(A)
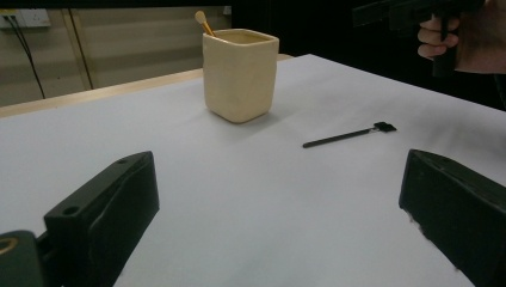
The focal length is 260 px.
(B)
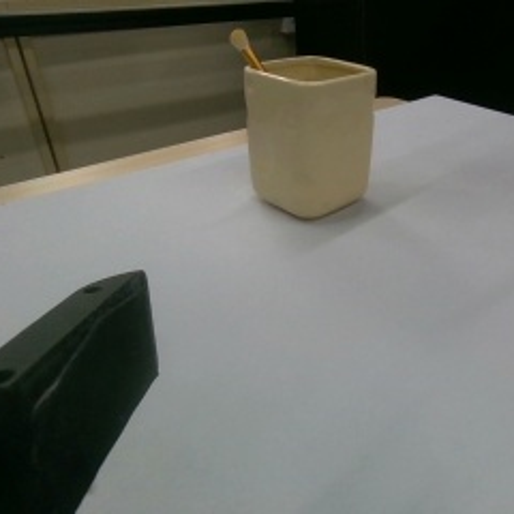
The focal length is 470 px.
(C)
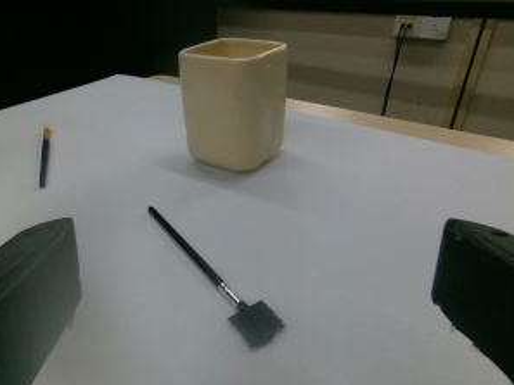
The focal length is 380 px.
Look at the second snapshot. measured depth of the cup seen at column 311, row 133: 33 cm
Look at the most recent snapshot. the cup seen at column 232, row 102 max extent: 14 cm
